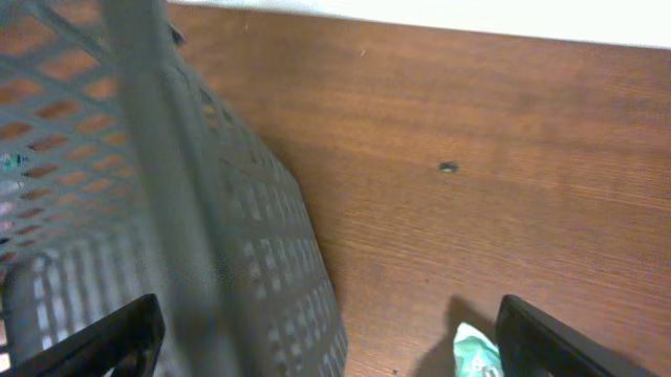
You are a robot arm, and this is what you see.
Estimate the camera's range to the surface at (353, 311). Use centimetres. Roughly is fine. roughly 34 centimetres
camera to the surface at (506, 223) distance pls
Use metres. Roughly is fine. roughly 0.32 metres
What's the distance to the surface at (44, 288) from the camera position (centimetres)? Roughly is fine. roughly 38 centimetres
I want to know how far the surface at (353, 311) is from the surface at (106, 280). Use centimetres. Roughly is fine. roughly 27 centimetres
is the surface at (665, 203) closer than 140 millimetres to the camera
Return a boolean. false
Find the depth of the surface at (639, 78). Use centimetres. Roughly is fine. roughly 31 centimetres
